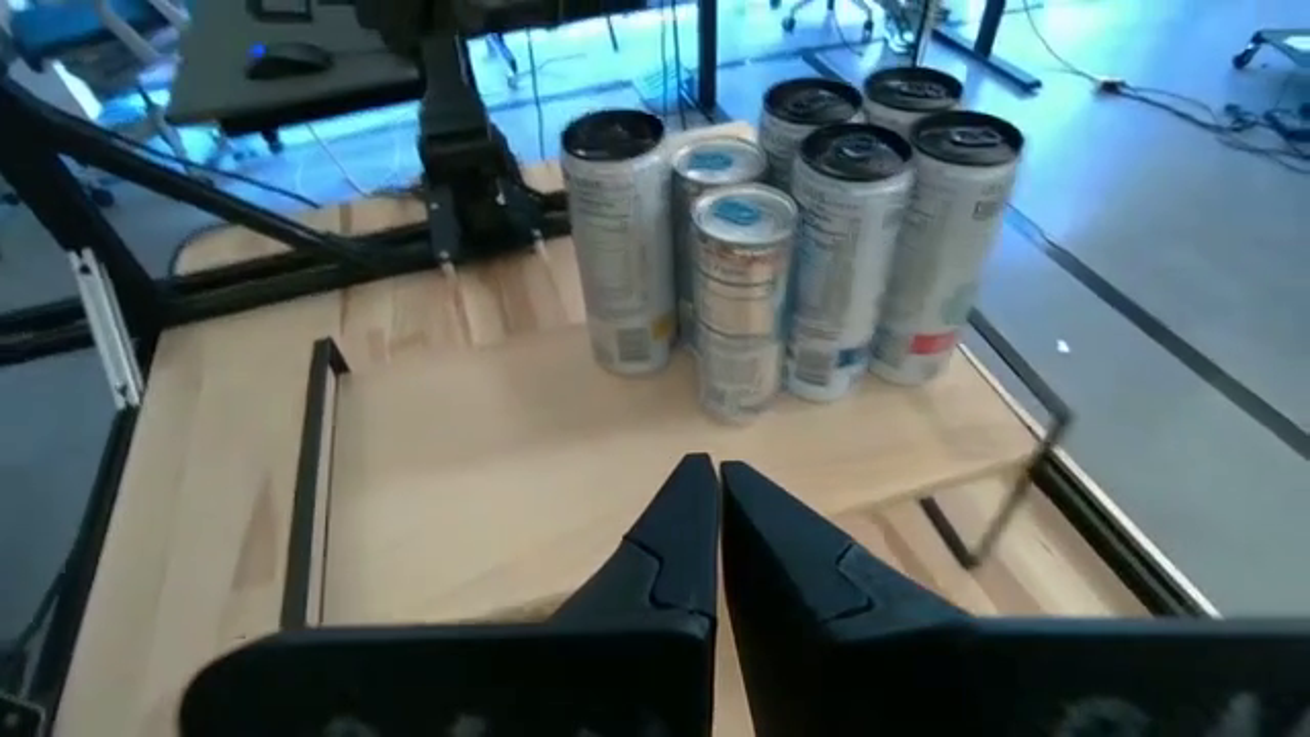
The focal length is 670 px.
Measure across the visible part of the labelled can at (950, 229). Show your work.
Physical size ≈ 15.4 cm
Endpoints: (921, 381), (973, 113)
Size in the image = √((973 − 921)² + (381 − 113)²) = 273 px
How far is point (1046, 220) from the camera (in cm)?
224.4
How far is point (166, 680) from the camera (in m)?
0.45
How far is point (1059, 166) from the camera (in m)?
2.47
